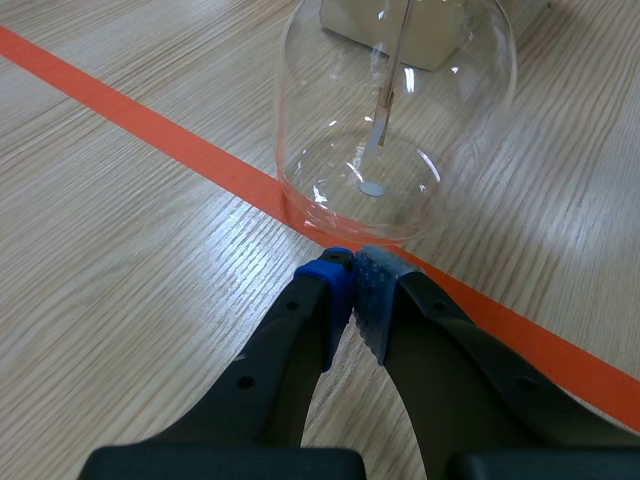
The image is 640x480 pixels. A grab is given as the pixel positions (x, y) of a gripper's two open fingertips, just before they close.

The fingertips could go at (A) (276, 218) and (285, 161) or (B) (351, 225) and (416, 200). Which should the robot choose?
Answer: A

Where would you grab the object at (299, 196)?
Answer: [[273, 214], [310, 174]]

